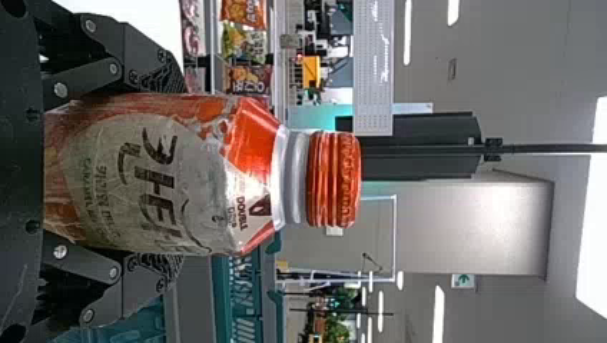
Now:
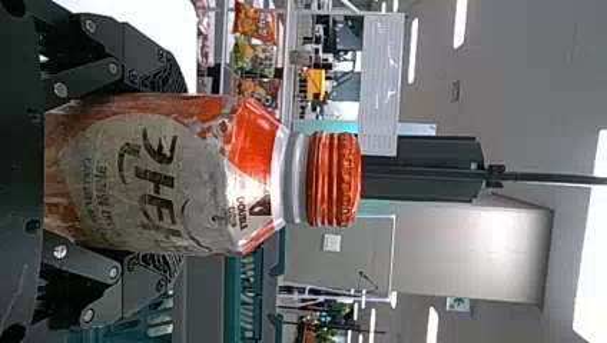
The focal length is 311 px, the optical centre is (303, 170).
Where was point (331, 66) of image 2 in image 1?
[326, 52]
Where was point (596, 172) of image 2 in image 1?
[595, 139]
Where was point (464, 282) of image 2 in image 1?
[466, 258]
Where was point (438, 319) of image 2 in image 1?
[444, 297]
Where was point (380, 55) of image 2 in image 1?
[372, 37]
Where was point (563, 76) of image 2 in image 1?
[559, 46]
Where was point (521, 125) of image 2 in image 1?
[519, 98]
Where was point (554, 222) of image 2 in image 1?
[555, 193]
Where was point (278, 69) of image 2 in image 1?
[269, 55]
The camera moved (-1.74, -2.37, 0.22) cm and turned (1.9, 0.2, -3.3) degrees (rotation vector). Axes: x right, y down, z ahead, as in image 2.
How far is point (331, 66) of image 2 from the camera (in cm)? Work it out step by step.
In image 1: (326, 52)
Lens distortion: small
Without the rotation = (326, 52) rotated by (-1.9, -0.2, 3.3) degrees = (331, 65)
Disparity in y = 65 − 66 = -1 px, too small to triangulate
Depth by eye ≈ 895.8 cm
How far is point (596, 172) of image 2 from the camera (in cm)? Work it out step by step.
In image 1: (595, 139)
Lens distortion: small
Without the rotation = (595, 139) rotated by (-1.9, -0.2, 3.3) degrees = (593, 166)
Disparity in y = 166 − 172 = -6 px, too small to triangulate
Depth by eye ≈ 181.5 cm
